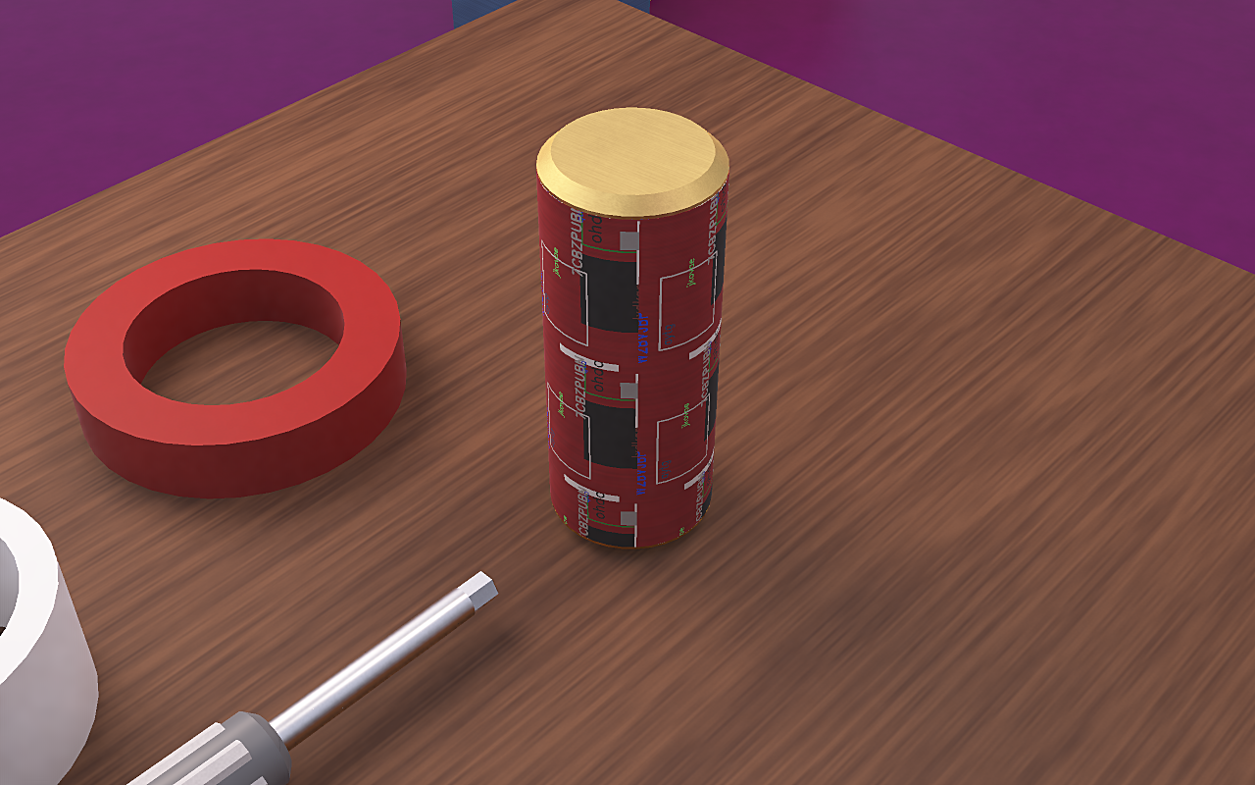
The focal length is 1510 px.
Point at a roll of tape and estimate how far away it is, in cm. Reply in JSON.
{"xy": [249, 432], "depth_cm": 48.7}
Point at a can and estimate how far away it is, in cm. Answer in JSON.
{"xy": [631, 321], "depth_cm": 41.6}
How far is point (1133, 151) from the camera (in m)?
2.202
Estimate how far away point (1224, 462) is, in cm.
51.3
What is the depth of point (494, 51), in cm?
73.1
